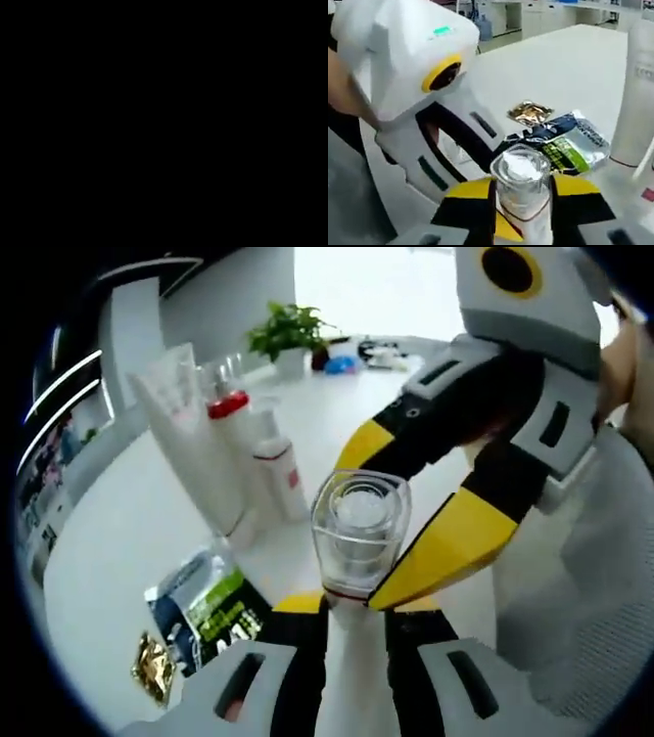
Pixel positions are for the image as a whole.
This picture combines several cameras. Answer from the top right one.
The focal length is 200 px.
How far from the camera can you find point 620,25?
1.679 metres

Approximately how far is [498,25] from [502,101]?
11.979 ft

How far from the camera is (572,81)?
0.420m

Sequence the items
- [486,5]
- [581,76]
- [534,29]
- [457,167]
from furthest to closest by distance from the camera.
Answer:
[486,5] → [534,29] → [581,76] → [457,167]

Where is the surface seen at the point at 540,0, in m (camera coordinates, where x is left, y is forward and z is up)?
(-0.685, 2.417, 1.764)

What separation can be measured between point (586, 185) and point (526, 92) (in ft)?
1.078

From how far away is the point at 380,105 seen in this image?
0.091 m

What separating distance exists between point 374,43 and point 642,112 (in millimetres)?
209

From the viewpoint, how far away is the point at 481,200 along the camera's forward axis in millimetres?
89

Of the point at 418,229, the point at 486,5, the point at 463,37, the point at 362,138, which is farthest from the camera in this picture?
the point at 486,5

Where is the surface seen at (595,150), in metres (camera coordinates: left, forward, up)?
(-0.143, 0.249, -0.044)

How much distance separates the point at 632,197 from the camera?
0.472 feet

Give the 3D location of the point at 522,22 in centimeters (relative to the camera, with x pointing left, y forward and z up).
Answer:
(-47.2, 279.3, 154.8)

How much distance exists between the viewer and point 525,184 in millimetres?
101

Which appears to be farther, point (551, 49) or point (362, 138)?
point (551, 49)

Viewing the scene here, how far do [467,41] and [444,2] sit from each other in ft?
1.914

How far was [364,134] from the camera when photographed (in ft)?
1.152

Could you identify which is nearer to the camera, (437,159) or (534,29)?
(437,159)

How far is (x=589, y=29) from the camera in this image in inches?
33.77

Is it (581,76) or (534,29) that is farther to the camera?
(534,29)

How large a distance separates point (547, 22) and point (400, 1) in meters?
2.838

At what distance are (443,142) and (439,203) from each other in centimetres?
19.5

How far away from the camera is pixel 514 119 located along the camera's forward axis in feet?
1.112
